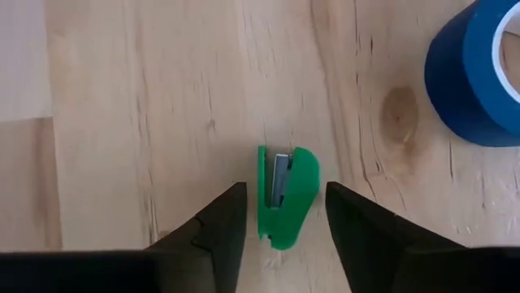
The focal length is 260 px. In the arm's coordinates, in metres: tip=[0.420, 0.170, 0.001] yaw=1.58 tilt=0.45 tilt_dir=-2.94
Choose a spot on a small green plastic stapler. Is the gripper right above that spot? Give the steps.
Small green plastic stapler: pixel (288, 195)
Where the gripper would land: (290, 192)
Error right in the image ≈ -0.001 m
Error up in the image ≈ -0.001 m
Image right, in the arm's axes = (cos(yaw), sin(yaw)) = (cos(1.58), sin(1.58)) = (-0.009, 1.000)
Image up, in the arm's axes = (-sin(yaw), cos(yaw)) = (-1.000, -0.009)
Move = error right × image right + error up × image up = -0.001 × (-0.009, 1.000) + (-0.001) × (-1.000, -0.009) = (0.001, -0.001) m
New position = tip + move = (0.420, 0.170) + (0.001, -0.001) = (0.421, 0.169) m
Distance to move = √(0.001² + (-0.001)²) = 0.001 m
Lined up (within 0.02 m)? 0.001 < 0.02, so yes
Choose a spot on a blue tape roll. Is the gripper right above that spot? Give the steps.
Blue tape roll: pixel (479, 74)
Where the gripper would land: (290, 192)
Error right in the image ≈ 0.065 m
Error up in the image ≈ 0.043 m
Image right, in the arm's axes = (cos(yaw), sin(yaw)) = (cos(1.58), sin(1.58)) = (-0.009, 1.000)
Image up, in the arm's axes = (-sin(yaw), cos(yaw)) = (-1.000, -0.009)
Move = error right × image right + error up × image up = 0.065 × (-0.009, 1.000) + 0.043 × (-1.000, -0.009) = (-0.044, 0.065) m
New position = tip + move = (0.420, 0.170) + (-0.044, 0.065) = (0.376, 0.235) m
Distance to move = √((-0.044)² + 0.065²) = 0.078 m
Lined up (within 0.02 m)? 0.078 ≥ 0.02, so no
